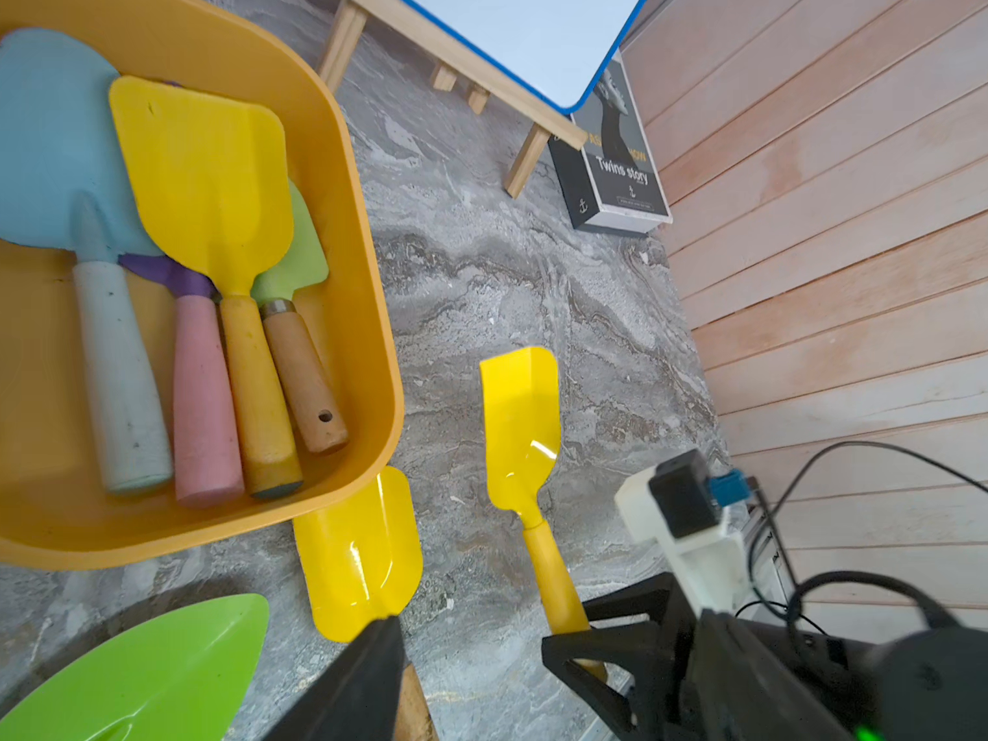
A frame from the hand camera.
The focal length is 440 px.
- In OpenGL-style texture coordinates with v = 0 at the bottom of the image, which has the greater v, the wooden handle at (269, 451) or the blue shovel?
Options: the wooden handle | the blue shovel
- the blue shovel
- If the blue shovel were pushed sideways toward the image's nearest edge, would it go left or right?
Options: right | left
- left
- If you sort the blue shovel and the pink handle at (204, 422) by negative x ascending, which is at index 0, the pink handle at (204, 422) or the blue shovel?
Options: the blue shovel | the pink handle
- the pink handle
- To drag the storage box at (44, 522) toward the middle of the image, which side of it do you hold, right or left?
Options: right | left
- right
